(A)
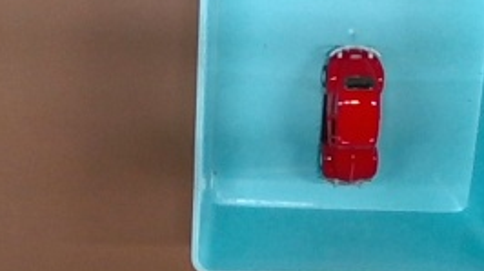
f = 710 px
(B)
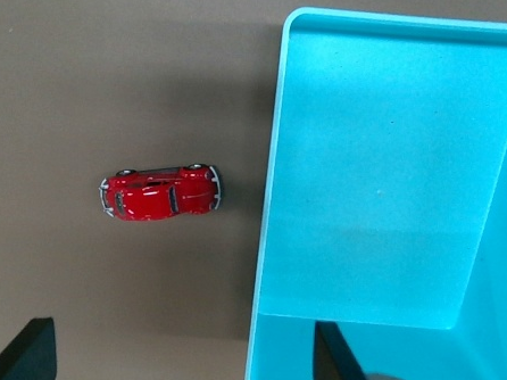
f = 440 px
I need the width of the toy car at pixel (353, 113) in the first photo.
About 4.2 centimeters.

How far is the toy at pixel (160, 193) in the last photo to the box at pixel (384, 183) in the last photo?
21.4 centimeters

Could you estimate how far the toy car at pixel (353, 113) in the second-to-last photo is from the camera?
50.5 centimeters.

